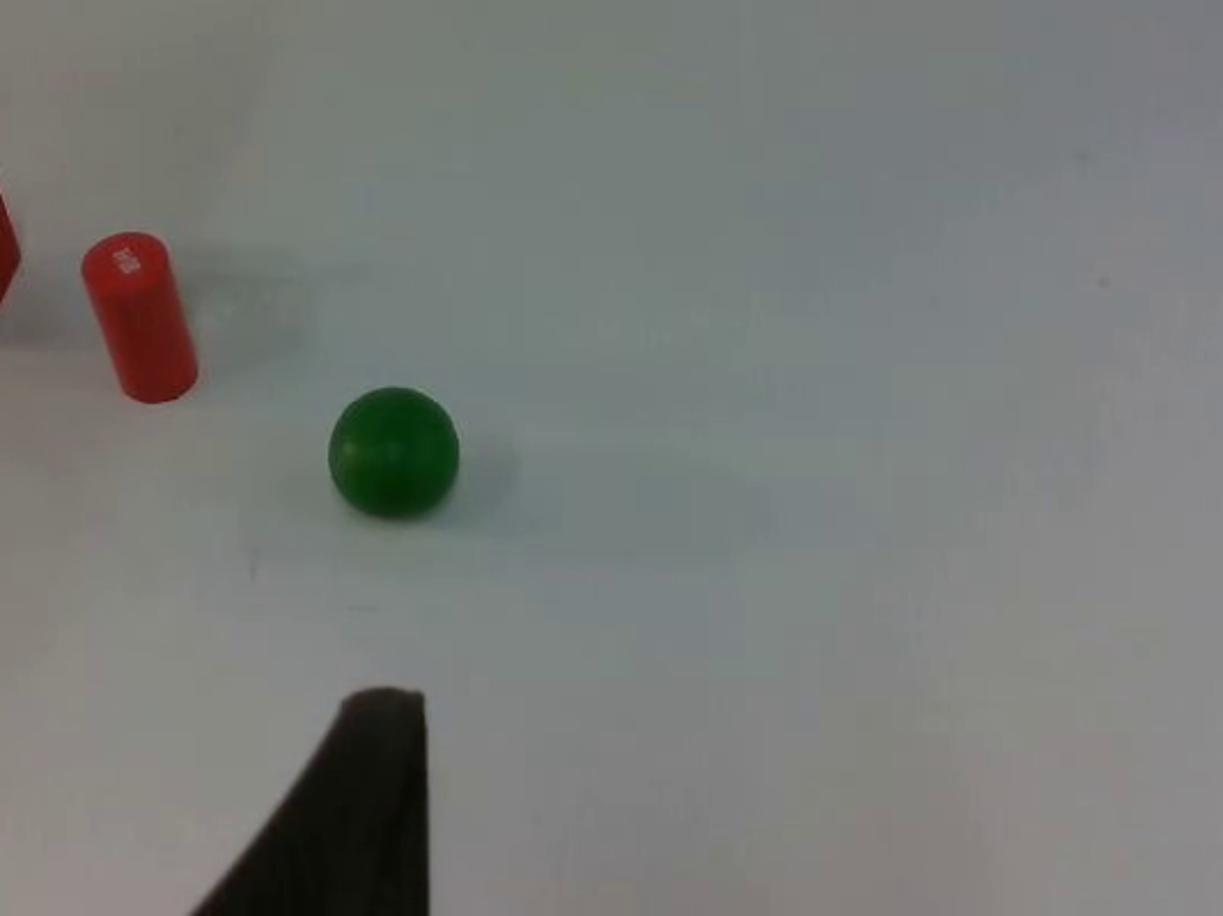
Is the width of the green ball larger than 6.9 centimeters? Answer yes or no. no
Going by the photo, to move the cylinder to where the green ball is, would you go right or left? right
